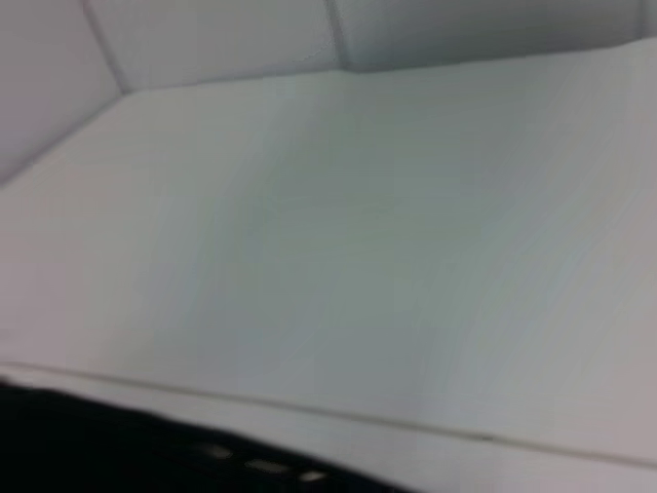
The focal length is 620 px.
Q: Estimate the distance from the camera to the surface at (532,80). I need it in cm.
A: 71.8
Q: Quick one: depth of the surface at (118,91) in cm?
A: 103.8
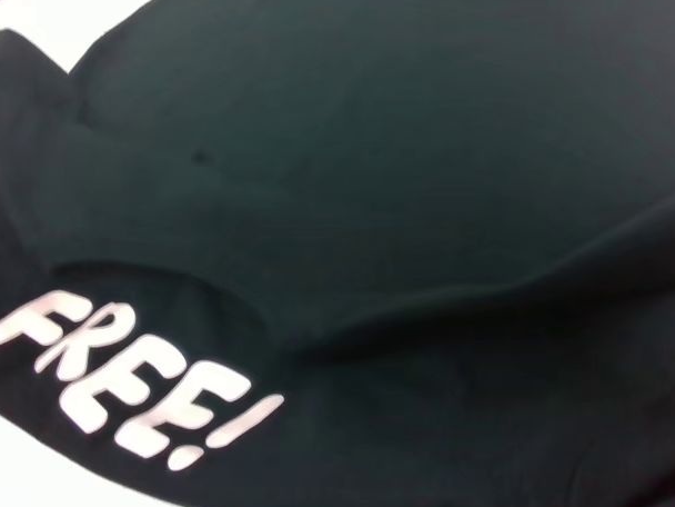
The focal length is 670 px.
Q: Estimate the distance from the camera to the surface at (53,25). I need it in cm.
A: 67.6
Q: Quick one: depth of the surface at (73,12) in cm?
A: 68.6
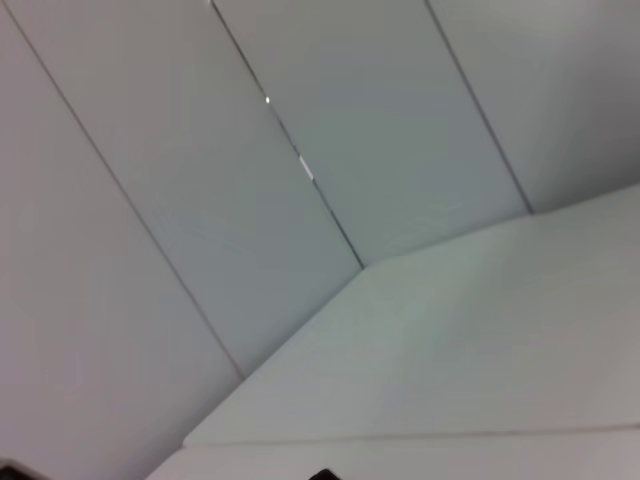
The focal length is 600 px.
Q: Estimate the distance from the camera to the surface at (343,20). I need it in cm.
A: 108.7
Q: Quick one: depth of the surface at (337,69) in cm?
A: 113.4
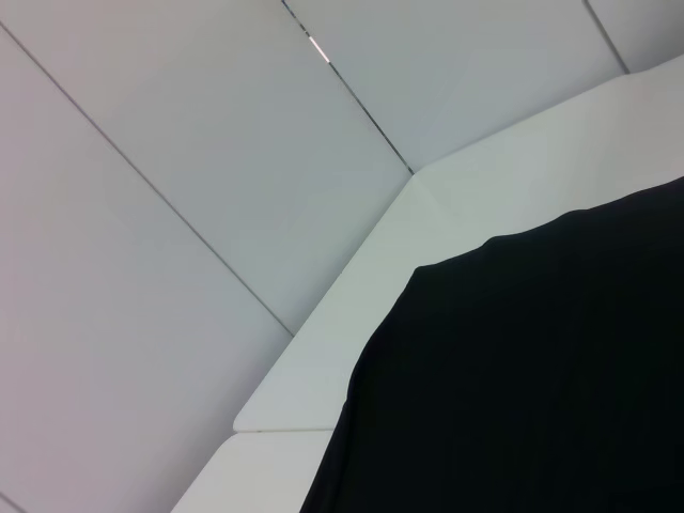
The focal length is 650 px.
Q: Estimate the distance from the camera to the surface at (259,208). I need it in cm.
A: 95.8
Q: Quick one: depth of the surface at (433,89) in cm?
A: 102.5
